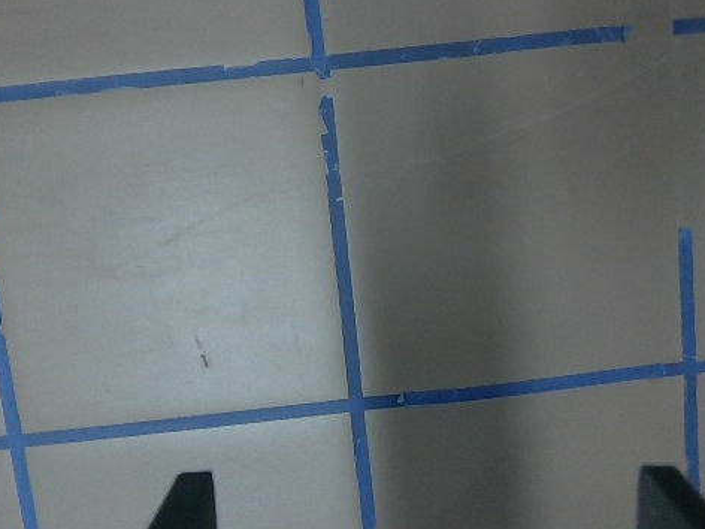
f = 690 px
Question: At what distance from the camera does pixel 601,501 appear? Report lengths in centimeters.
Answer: 51.5 cm from the camera.

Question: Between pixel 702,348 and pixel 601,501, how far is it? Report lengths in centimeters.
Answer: roughly 13.4 cm

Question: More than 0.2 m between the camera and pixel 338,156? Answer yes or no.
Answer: Yes.

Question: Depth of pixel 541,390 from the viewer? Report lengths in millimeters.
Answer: 498 mm from the camera.

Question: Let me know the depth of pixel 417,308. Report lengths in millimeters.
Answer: Looks like 485 mm.

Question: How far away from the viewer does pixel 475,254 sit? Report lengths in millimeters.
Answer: Estimated at 478 mm.

